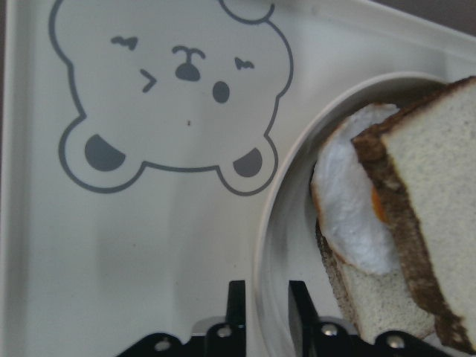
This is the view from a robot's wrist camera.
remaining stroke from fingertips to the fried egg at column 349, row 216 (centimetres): 3
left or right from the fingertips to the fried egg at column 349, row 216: right
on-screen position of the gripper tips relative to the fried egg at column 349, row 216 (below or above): below
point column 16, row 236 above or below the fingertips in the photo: above
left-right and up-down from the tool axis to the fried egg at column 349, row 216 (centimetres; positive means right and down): (5, -4)
